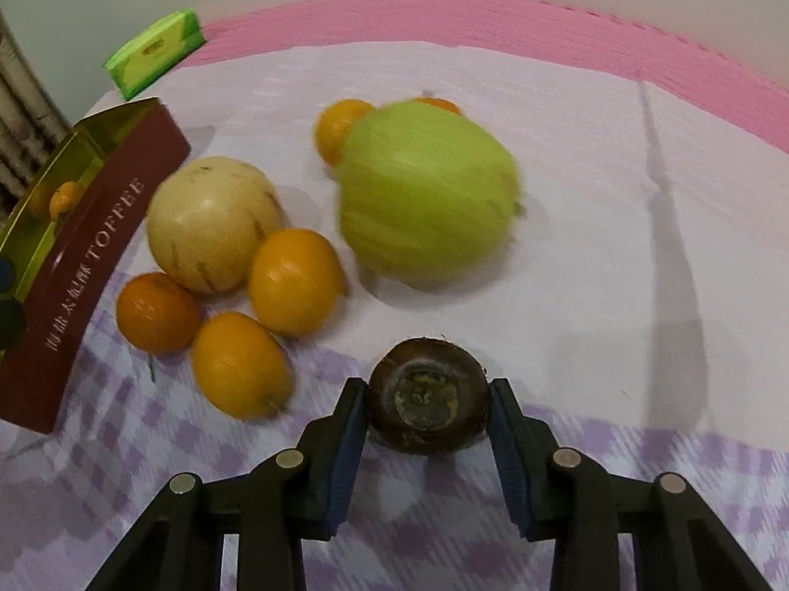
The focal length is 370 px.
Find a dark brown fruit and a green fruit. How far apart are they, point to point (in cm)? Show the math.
Dark brown fruit: pixel (426, 404), depth ≈ 10.4 cm
Green fruit: pixel (428, 194), depth ≈ 10.0 cm
Difference in the image plane ≈ 6.0 cm
Depth difference = 10.4 − 10.0 = 0.4 cm
Distance = √(difference in the image plane² + depth difference²) = √(6.0² + 0.4²) = 6.0 cm
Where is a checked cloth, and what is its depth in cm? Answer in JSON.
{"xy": [702, 483], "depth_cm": 8.9}
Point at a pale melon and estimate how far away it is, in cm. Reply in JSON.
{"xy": [213, 224], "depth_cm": 11.9}
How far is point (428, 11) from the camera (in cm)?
27.5
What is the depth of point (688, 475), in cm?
9.2
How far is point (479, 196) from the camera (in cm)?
10.4
